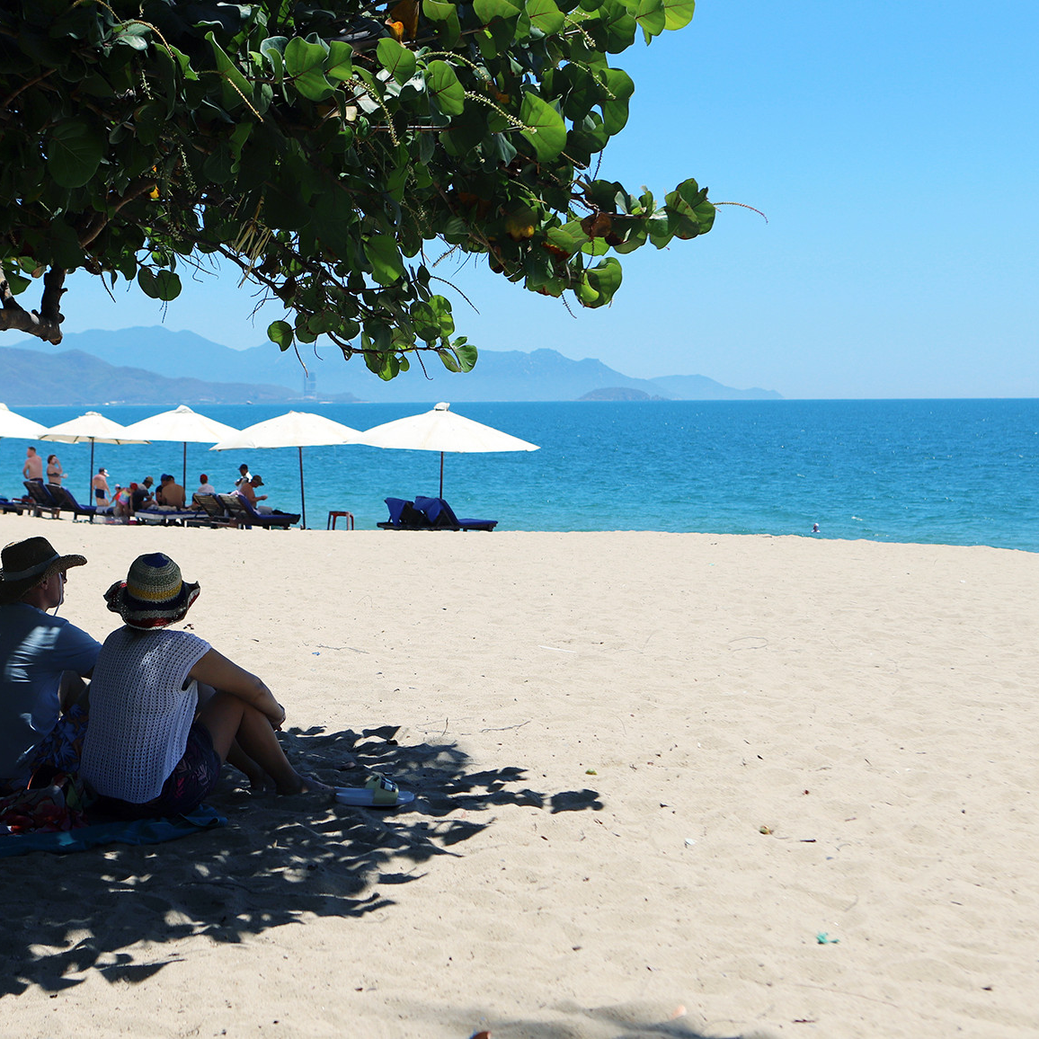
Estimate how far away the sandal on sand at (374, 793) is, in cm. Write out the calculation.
Opposite edges: (334, 791), (415, 796)
Actual span ≈ 35.2 cm
Apparent span = √((415 - 334)² + (796 - 791)²) = 81 px
Focal length ≈ 1010 px
Depth = focal length · actual span / apparent span = 1010 · 35.2 / 81 = 438.9 cm
